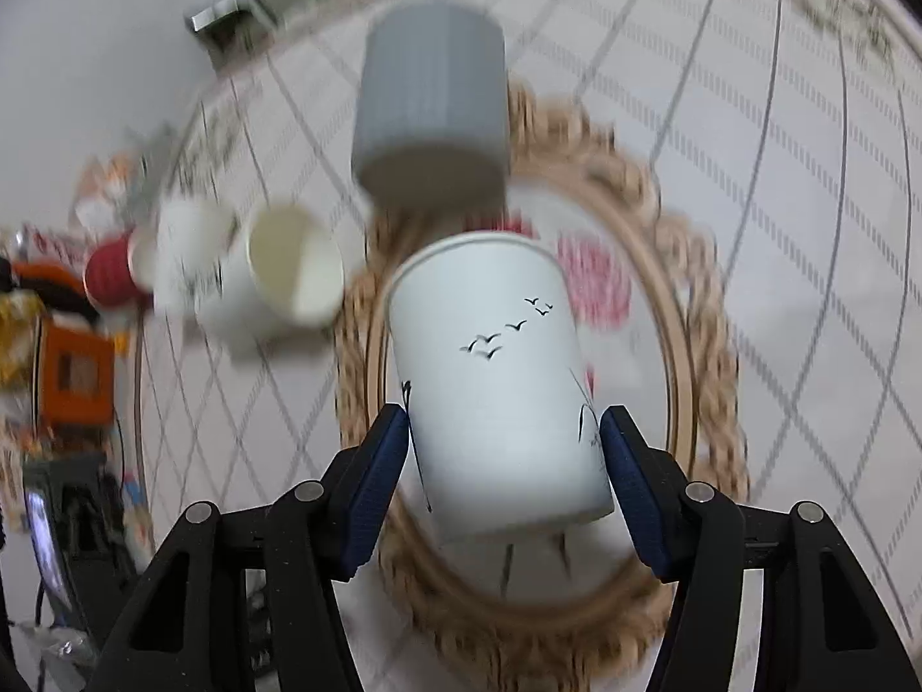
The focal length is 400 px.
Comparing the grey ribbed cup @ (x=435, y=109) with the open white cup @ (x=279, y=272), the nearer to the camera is the grey ribbed cup.
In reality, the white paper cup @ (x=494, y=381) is 0.054 metres wide.
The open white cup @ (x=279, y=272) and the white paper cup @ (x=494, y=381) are 0.161 metres apart.
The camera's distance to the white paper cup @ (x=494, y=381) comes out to 0.105 metres.
